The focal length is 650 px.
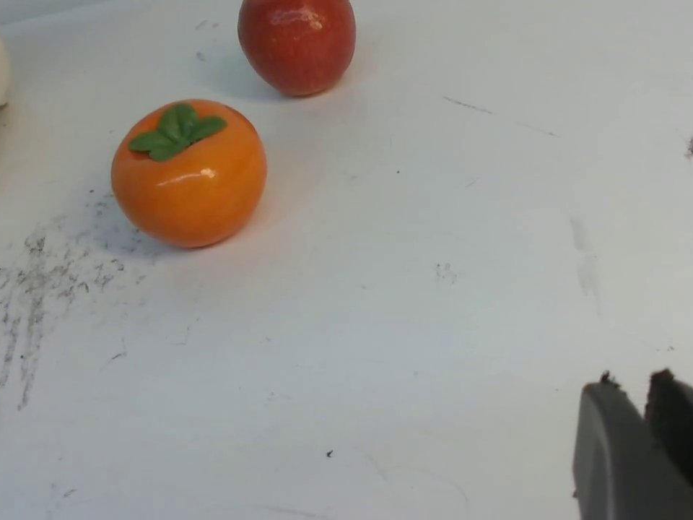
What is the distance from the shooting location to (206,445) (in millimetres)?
276

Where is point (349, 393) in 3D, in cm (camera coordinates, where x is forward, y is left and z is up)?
(27.9, -0.1, -5.7)

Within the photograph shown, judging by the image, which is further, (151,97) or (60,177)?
(151,97)

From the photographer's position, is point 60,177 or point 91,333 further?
point 60,177

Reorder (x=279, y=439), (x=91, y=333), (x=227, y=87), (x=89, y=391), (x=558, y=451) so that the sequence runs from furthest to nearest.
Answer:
(x=227, y=87) → (x=91, y=333) → (x=89, y=391) → (x=279, y=439) → (x=558, y=451)

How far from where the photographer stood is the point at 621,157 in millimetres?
354

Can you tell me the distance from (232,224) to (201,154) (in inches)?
1.62

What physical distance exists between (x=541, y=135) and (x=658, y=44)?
123mm

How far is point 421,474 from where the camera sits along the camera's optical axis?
24.5 cm

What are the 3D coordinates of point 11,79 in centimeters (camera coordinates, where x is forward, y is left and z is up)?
(60.4, 29.9, 16.1)

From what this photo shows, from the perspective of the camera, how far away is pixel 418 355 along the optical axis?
0.29m

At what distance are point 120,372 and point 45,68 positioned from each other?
40.0 cm

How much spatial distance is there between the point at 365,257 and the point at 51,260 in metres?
0.19

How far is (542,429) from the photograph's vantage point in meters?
0.25

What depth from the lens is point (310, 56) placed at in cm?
43.9

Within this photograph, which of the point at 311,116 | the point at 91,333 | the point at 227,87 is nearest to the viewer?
the point at 91,333

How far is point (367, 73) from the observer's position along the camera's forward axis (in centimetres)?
48.3

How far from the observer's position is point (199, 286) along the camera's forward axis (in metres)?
0.35

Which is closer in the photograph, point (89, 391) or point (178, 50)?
point (89, 391)

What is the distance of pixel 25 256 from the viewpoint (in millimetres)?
403

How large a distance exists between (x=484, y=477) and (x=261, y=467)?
0.09m

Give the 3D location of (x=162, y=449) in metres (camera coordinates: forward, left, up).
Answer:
(0.279, 0.077, -0.080)

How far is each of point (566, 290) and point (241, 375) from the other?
0.15 meters
